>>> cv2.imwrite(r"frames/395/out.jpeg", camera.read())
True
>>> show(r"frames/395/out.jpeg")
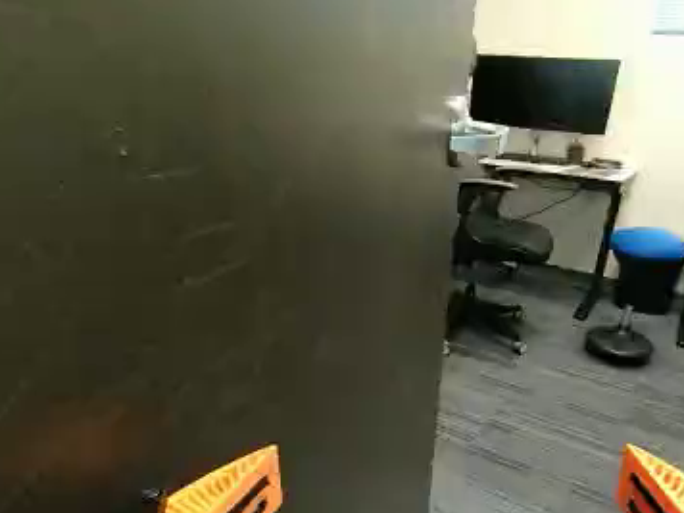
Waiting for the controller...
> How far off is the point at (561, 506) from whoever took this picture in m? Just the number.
1.15
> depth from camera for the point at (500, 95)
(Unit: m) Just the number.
2.78
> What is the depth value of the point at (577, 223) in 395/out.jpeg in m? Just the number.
2.83
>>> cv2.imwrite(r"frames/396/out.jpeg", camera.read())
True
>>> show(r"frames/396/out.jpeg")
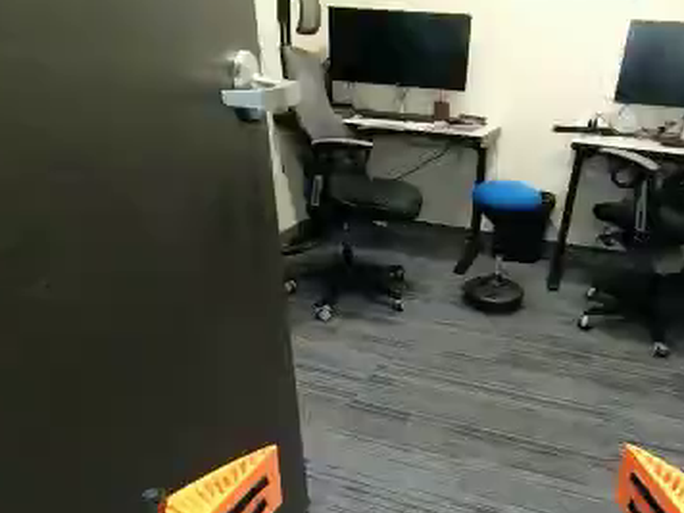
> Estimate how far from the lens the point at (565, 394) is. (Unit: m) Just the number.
1.56
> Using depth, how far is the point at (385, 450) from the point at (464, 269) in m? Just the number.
1.56
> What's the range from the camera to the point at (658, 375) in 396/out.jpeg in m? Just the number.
1.63
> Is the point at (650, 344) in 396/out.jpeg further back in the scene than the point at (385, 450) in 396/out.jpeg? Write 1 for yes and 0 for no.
1
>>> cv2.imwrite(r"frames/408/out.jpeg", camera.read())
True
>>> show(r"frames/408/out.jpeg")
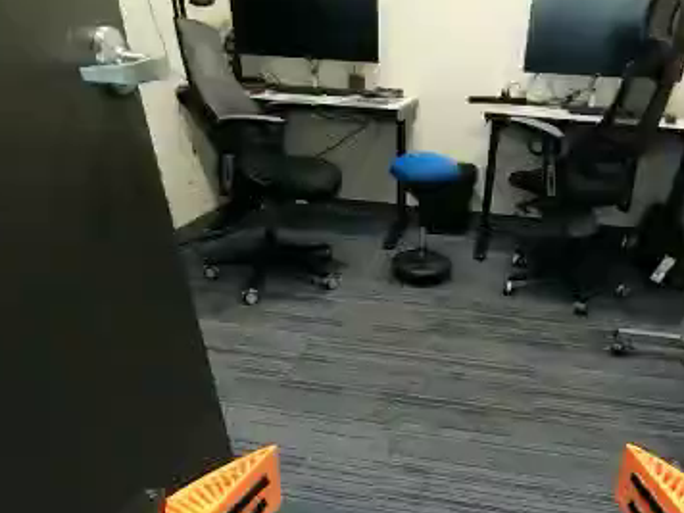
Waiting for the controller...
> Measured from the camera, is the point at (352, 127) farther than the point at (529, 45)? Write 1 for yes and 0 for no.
1
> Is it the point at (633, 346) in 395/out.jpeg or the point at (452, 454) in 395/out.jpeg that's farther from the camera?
point at (633, 346) in 395/out.jpeg
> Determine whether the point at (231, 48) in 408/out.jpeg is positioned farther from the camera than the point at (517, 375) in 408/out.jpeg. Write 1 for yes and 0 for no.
1
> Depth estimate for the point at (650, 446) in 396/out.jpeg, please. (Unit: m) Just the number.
1.27
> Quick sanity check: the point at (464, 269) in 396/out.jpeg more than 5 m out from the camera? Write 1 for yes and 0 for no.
0
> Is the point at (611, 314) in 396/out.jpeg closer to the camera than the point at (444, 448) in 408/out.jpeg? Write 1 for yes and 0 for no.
0
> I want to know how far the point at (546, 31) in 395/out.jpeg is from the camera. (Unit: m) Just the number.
2.77
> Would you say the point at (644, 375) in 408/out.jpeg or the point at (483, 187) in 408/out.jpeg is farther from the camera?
point at (483, 187) in 408/out.jpeg
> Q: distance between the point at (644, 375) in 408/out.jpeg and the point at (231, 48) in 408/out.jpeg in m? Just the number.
2.88
